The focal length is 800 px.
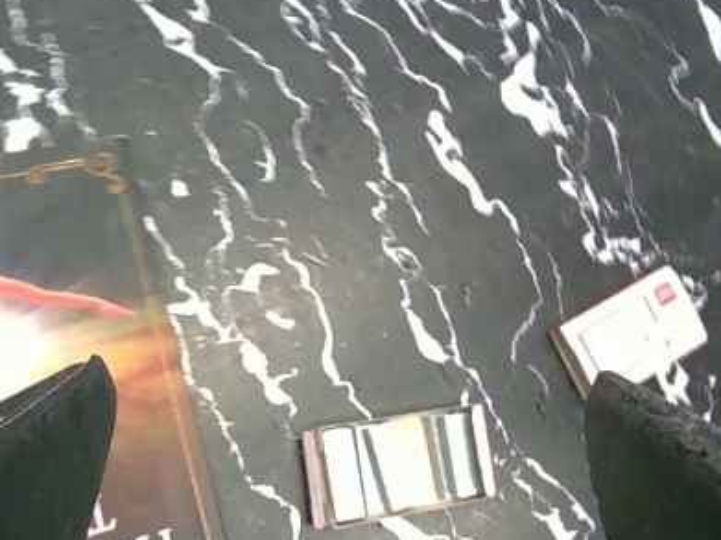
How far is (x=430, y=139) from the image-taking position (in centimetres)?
36.7

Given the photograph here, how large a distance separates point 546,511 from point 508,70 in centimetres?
20.6

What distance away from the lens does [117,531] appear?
0.285 metres

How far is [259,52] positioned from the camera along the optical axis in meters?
0.352

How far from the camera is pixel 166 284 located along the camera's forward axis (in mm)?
319

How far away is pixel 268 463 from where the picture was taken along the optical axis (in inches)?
12.41

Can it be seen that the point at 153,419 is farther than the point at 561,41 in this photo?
No

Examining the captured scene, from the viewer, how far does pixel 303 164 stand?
1.138 ft

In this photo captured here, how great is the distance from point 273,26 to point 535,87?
129mm

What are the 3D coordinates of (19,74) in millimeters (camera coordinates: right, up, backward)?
(-137, 79, -320)

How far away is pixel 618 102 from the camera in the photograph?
1.318 ft

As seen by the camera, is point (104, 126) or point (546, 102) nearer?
point (104, 126)

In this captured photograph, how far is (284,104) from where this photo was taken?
13.79 inches

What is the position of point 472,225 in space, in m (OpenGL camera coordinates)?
(0.051, 0.020, -0.364)

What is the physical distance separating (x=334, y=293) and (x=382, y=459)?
0.072 m

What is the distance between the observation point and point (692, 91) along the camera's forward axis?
0.417 metres

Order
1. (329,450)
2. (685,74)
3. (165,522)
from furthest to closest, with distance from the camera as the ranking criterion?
(685,74)
(329,450)
(165,522)

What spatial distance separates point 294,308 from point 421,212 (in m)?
0.073

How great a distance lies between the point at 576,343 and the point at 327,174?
133mm

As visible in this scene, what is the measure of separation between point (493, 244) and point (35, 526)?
276mm

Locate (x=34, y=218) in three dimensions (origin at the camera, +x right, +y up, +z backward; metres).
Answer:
(-0.123, 0.019, -0.300)

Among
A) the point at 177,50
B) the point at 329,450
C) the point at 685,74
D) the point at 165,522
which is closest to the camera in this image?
the point at 165,522

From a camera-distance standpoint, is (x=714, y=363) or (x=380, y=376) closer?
(x=380, y=376)
